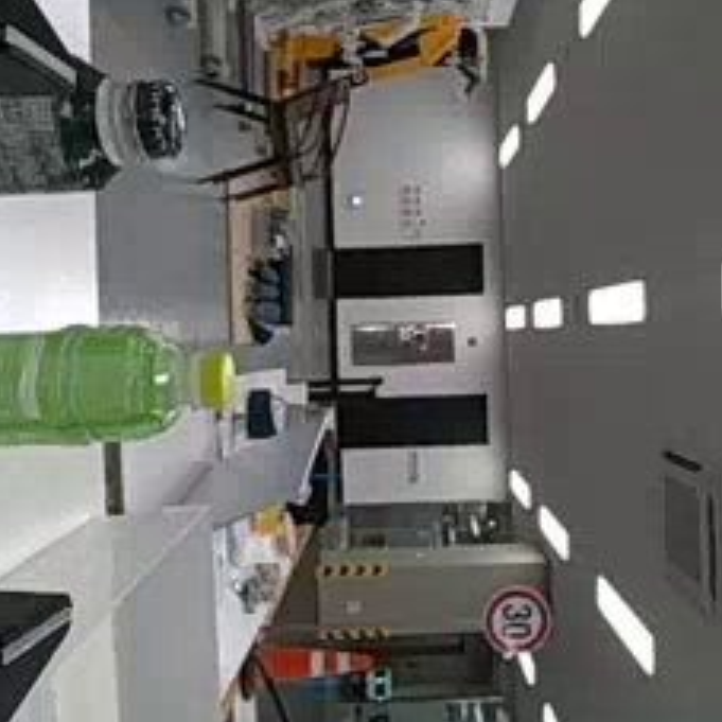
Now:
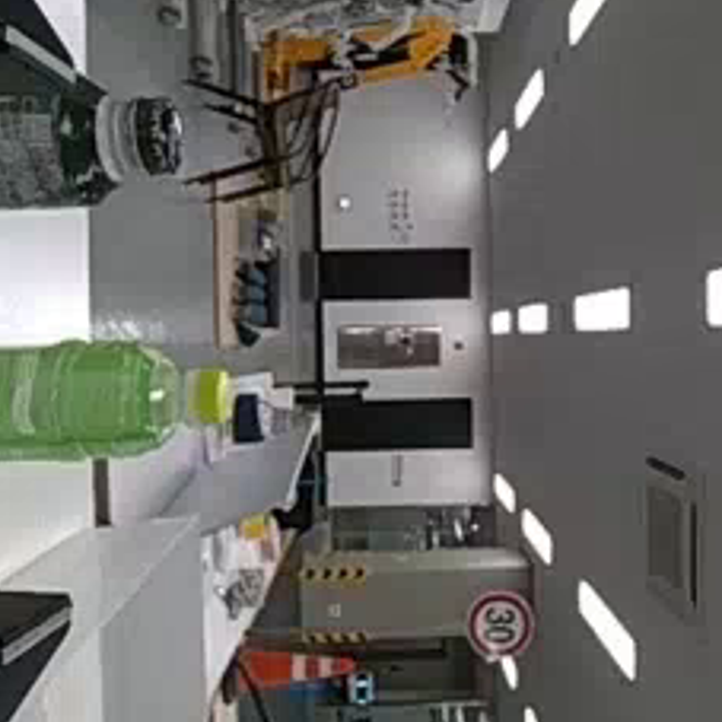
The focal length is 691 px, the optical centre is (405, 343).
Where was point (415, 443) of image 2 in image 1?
[429, 440]
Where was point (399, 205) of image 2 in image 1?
[411, 201]
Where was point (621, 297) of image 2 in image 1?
[636, 290]
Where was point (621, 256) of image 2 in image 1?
[630, 249]
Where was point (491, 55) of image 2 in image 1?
[501, 50]
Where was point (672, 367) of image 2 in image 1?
[688, 359]
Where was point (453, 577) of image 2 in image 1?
[469, 573]
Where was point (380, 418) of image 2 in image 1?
[395, 415]
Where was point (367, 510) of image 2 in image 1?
[383, 507]
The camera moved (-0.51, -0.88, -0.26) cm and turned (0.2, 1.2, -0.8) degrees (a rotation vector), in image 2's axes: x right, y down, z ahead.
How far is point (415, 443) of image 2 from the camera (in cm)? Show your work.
Match in image 1: (429, 440)
Lens distortion: small
Without the rotation = (429, 440) rotated by (-0.2, -1.2, 0.8) degrees = (413, 443)
Parallax in x = 413 - 415 = -2 px, too small to triangulate
Depth by eye ~ 712.2 cm
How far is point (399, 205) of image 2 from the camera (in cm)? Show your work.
Match in image 1: (411, 201)
Lens distortion: small
Without the rotation = (411, 201) rotated by (-0.2, -1.2, 0.8) degrees = (398, 204)
Parallax in x = 398 - 399 = -1 px, too small to triangulate
Depth by eye ~ 715.6 cm
